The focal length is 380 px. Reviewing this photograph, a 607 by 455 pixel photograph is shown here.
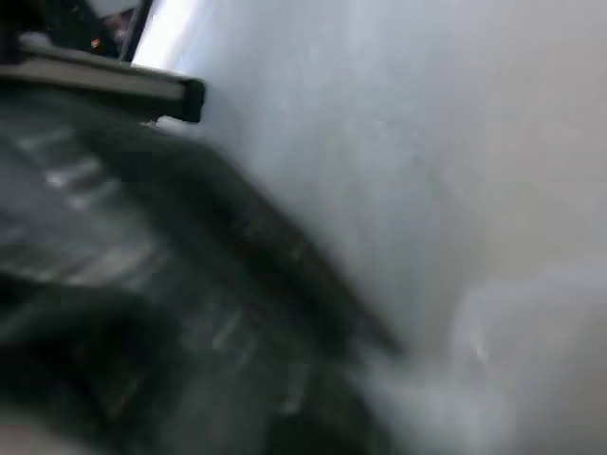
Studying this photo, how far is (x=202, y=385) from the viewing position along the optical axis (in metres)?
0.069

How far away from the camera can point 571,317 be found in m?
0.103

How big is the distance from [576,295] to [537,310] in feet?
0.035

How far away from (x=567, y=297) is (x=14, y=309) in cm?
13.7

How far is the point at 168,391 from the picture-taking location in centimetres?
6.7

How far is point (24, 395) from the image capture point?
69 millimetres

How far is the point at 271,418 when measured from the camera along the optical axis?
0.068 meters

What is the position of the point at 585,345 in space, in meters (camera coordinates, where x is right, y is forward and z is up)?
(0.078, 0.101, -0.032)

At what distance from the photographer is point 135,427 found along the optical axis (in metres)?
0.062

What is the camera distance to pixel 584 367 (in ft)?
0.329

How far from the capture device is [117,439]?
60 mm

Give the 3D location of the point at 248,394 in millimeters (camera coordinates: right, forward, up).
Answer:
(-9, 69, -31)

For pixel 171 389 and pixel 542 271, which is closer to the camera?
pixel 171 389

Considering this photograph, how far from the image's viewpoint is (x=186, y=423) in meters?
0.064

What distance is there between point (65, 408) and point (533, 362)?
11.8 cm

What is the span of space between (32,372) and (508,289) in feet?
0.399

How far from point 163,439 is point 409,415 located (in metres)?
0.046

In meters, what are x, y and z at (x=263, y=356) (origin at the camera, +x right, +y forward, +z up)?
(-0.007, 0.074, -0.025)

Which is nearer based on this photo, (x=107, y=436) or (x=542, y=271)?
(x=107, y=436)
